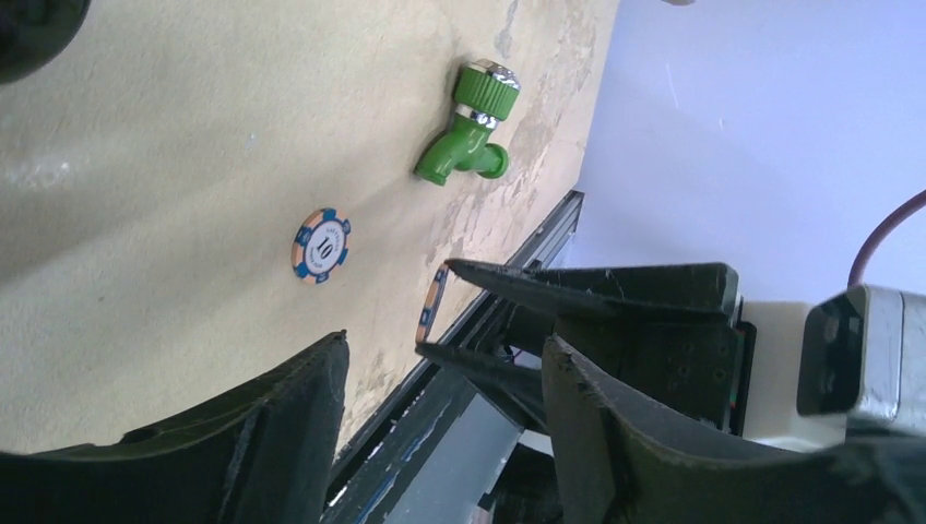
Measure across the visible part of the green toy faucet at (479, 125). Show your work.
Actual span ~ 7.0 cm
Edges: (460, 170), (506, 68)
Span in the image = sqrt((506 - 460)**2 + (170 - 68)**2) = 112 px
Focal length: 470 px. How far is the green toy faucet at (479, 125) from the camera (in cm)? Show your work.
Distance from the camera = focal length * actual span / span in the image = 470 * 7.0 / 112 = 29.4 cm
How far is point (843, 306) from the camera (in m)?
0.157
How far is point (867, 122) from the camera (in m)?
0.553
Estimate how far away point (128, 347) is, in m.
0.165
